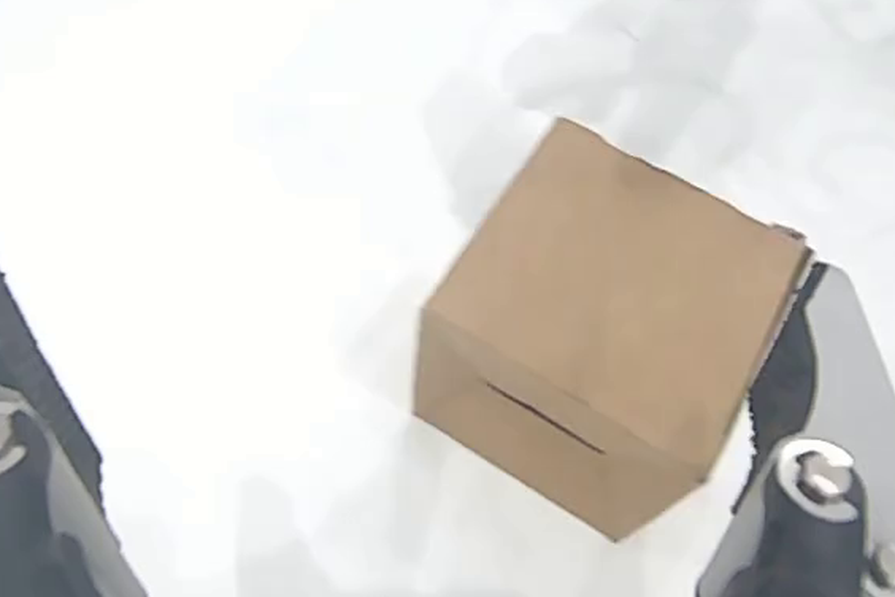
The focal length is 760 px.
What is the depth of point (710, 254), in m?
0.206
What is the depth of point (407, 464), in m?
0.253
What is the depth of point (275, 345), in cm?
27.5
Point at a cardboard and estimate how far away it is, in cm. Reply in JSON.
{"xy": [599, 332], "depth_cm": 19.5}
